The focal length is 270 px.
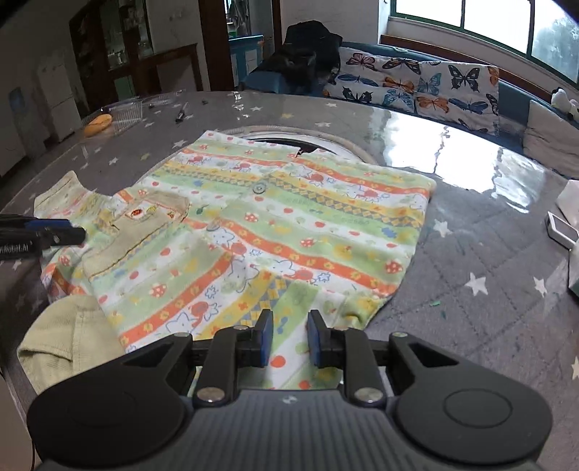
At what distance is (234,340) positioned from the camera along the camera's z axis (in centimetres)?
8.6

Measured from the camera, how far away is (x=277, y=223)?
0.791 feet

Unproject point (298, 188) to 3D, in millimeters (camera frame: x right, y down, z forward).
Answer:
(8, -65, 278)

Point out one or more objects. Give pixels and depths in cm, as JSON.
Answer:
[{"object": "striped shirt", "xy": [290, 225], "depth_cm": 23.9}]

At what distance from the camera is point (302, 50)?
1.296 metres

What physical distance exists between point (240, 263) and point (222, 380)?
14.1 cm

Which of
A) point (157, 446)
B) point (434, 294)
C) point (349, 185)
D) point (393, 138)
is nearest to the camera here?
point (157, 446)

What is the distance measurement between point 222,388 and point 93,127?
758 millimetres

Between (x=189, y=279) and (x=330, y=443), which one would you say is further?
(x=189, y=279)

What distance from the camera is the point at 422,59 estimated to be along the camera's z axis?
1312 millimetres

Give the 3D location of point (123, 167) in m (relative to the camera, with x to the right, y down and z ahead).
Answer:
(-0.267, -0.131, 0.348)

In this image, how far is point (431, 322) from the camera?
16.6cm

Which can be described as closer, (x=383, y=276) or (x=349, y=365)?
(x=349, y=365)

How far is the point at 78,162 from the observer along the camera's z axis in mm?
401

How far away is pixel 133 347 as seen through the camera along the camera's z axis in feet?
0.486

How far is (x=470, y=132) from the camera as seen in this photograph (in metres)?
1.253

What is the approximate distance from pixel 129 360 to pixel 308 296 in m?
0.124

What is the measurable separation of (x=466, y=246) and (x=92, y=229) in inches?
15.39
